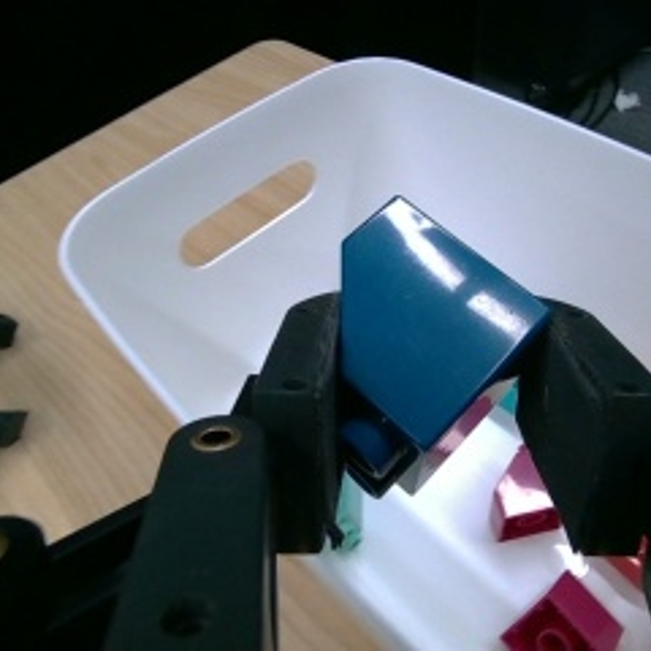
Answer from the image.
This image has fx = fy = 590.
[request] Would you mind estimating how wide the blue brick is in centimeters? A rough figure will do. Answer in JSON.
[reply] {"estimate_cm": 3}
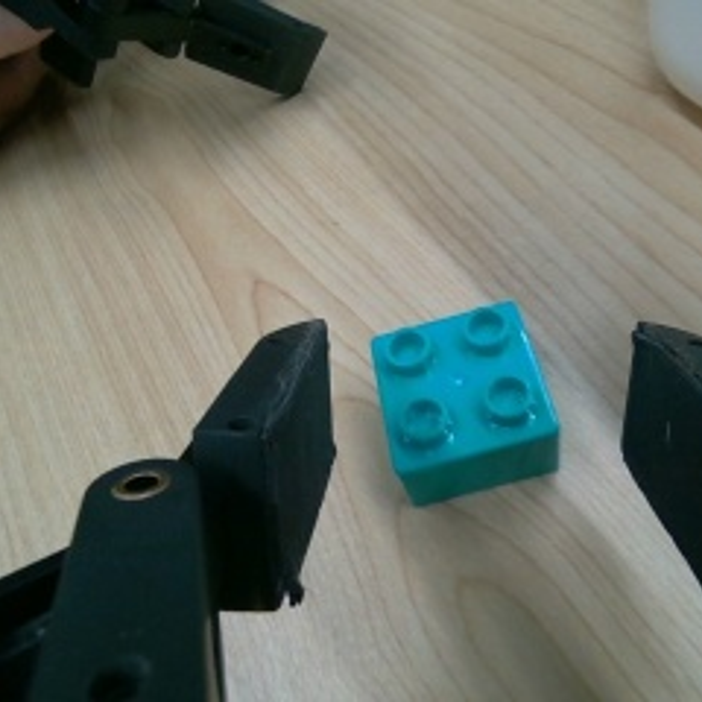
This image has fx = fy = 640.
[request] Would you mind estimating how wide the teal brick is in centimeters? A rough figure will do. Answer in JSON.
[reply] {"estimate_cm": 3}
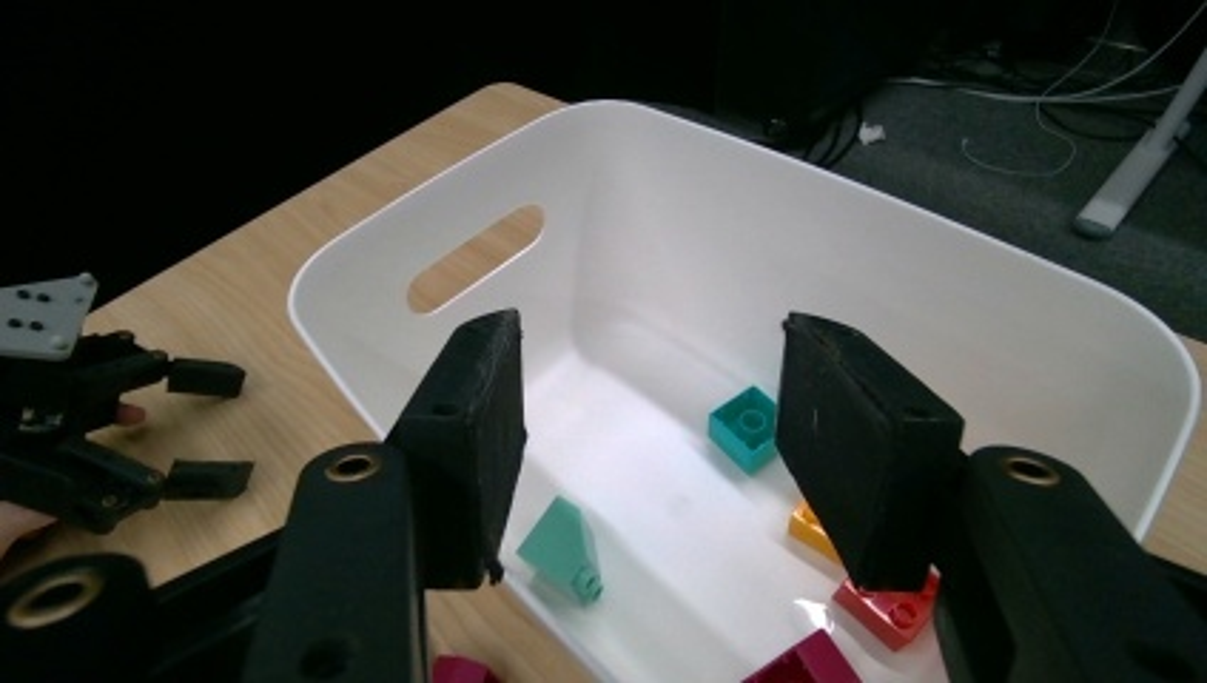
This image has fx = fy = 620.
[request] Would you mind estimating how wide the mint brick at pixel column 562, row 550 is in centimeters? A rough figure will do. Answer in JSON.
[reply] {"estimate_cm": 4}
